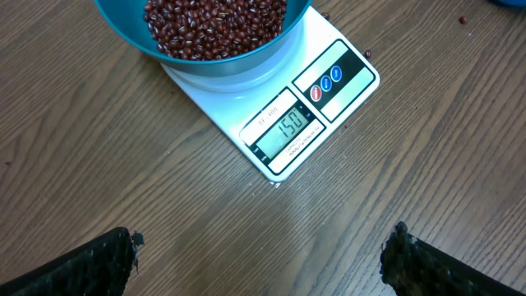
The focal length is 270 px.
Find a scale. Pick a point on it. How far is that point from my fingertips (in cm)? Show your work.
Where the fingertips would meet: pixel (261, 243), depth ≈ 9.5 cm
Scale: pixel (278, 106), depth ≈ 25.5 cm
Ahead = object depth - fingertip depth = 25.5 - 9.5 = 16.0 cm
Right of the fingertips ≈ 1.4 cm
Down from the fingertips ≈ -7.4 cm
Distance = sqrt(ahead^2 + right^2 + down^2) = sqrt(16.0^2 + 1.4^2 + (-7.4)^2) = 17.7 cm
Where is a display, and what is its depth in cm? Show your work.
Position in the image: (282, 132)
Edge pixels: (262, 151), (301, 114)
Size in pixels = sqrt((301 - 262)^2 + (151 - 114)^2) = 54 px
Actual size ≈ 5.1 cm
Distance = focal length * actual size / size in pixels = 270 * 5.1 / 54 = 25.5 cm
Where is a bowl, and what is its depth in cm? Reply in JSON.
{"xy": [125, 20], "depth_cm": 20.2}
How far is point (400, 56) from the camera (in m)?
0.284
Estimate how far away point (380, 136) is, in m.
0.271
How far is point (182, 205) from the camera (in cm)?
26.0
